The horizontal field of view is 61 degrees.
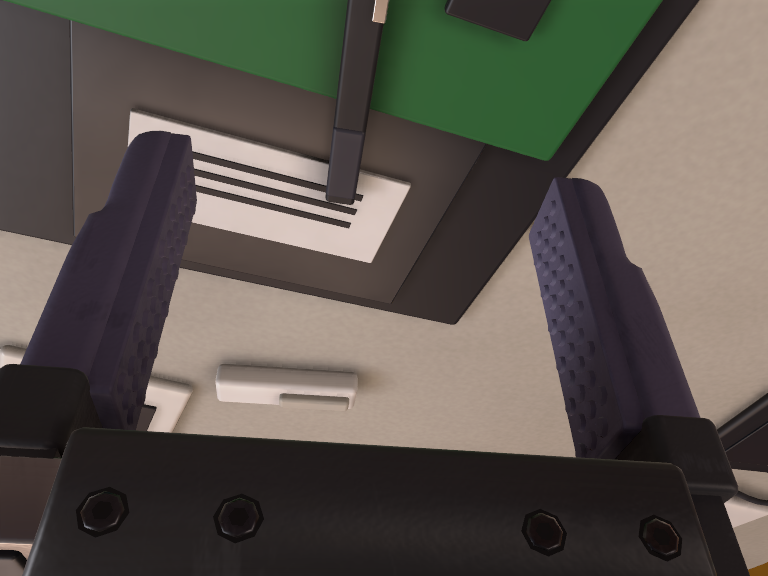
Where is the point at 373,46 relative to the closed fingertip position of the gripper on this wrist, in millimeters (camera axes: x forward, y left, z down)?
(113, 2, -71)

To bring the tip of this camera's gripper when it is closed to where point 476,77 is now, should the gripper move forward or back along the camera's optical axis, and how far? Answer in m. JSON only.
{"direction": "forward", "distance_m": 0.135}

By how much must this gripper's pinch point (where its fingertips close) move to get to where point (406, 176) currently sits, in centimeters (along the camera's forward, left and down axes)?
(18.2, -1.3, -3.4)

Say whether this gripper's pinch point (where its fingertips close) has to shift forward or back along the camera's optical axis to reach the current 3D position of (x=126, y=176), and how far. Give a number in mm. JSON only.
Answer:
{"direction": "back", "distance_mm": 21}

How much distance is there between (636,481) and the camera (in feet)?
0.240

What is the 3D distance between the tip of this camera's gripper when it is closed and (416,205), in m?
0.199

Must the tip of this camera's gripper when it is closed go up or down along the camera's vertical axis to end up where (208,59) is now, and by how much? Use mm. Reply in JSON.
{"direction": "up", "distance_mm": 71}

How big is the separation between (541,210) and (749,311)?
355mm

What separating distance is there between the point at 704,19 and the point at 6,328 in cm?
43.5

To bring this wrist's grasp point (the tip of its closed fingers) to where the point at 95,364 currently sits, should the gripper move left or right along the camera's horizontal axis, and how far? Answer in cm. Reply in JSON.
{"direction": "left", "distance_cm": 3.6}

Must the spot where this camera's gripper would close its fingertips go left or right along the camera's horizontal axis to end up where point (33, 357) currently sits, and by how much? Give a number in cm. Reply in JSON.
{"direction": "left", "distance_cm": 4.3}

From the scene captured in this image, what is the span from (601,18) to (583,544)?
0.748 feet

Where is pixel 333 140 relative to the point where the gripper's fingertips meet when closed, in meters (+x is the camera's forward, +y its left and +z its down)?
(0.148, 0.019, -0.043)

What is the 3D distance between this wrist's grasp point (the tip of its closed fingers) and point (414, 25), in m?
0.143

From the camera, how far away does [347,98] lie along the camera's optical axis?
0.261 meters

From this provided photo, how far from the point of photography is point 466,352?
0.453 metres

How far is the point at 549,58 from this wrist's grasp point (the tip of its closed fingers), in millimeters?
163

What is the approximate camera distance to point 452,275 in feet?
1.235

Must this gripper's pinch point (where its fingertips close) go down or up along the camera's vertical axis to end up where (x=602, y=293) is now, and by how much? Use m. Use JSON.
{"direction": "down", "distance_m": 0.021}

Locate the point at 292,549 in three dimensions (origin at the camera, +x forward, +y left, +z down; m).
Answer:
(0.063, 0.009, 0.025)
